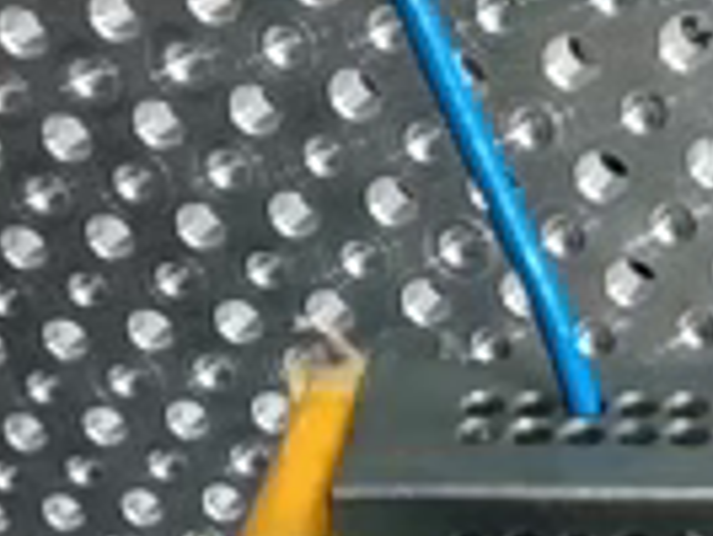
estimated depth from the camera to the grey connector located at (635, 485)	4.4in
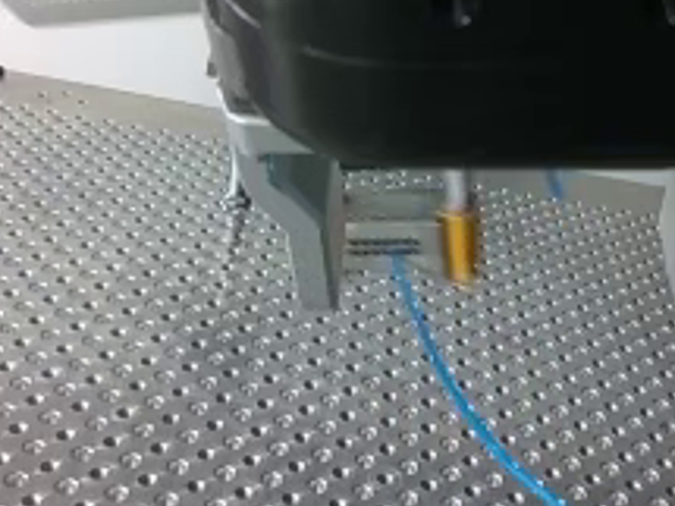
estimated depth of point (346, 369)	19.9in
